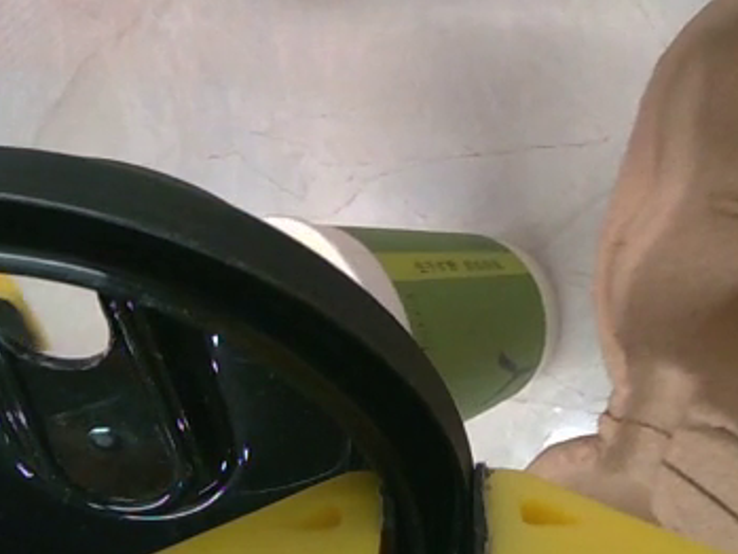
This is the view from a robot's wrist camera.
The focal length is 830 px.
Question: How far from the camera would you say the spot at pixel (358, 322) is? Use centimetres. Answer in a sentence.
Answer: The spot at pixel (358, 322) lies at roughly 7.5 centimetres from the camera.

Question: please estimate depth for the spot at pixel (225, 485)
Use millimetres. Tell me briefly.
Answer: The depth of the spot at pixel (225, 485) is 108 millimetres.

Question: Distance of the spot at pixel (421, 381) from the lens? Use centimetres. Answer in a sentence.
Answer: The z-distance from the camera to the spot at pixel (421, 381) is 8.0 centimetres.

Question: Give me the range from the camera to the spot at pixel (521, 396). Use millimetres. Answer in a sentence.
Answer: The range from the camera to the spot at pixel (521, 396) is 332 millimetres.

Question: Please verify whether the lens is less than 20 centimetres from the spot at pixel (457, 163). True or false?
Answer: false

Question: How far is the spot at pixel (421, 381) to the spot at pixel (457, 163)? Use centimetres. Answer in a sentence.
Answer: As the crow flies, the spot at pixel (421, 381) to the spot at pixel (457, 163) is 27.2 centimetres.

